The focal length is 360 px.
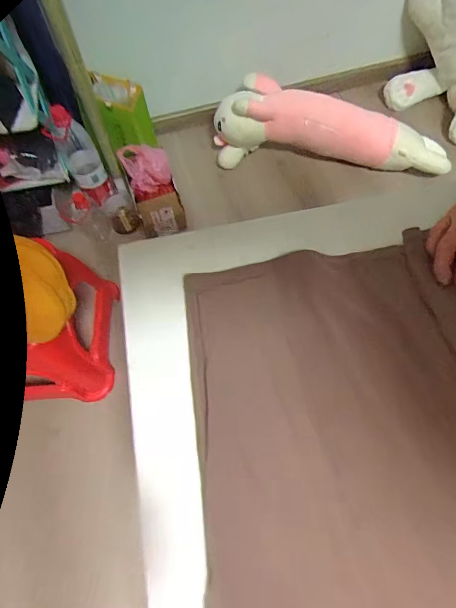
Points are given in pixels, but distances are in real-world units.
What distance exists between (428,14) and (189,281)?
48.03 inches

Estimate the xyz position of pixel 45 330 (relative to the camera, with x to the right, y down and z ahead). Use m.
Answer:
(-0.313, 0.046, 0.609)

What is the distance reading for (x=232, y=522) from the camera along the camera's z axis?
0.336m

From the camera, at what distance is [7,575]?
2.691ft

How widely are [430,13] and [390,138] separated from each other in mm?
387

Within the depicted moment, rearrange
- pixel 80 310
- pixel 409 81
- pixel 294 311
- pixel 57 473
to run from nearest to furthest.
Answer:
pixel 294 311
pixel 80 310
pixel 57 473
pixel 409 81

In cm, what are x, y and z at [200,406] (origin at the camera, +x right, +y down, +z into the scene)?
(-3.0, 11.1, 38.7)

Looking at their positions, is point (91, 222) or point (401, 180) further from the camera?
point (401, 180)

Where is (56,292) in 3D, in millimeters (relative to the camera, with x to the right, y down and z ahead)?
(-293, -20, 610)

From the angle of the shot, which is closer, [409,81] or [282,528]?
[282,528]

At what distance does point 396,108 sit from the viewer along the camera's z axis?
1.198m

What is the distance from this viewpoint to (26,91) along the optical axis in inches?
30.71

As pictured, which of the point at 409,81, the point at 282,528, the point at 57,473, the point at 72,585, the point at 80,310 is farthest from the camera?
the point at 409,81

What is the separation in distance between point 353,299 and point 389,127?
858 mm

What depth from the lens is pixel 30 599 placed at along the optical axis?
80.1 centimetres

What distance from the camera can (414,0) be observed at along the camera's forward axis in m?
1.043

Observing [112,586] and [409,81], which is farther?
[409,81]

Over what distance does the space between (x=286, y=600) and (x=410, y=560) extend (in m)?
0.118

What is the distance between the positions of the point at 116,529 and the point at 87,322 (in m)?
0.588

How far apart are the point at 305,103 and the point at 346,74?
45.9 centimetres

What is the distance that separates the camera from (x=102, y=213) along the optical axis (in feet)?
3.172

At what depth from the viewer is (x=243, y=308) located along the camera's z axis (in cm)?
43.0

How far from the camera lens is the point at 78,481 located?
0.988m
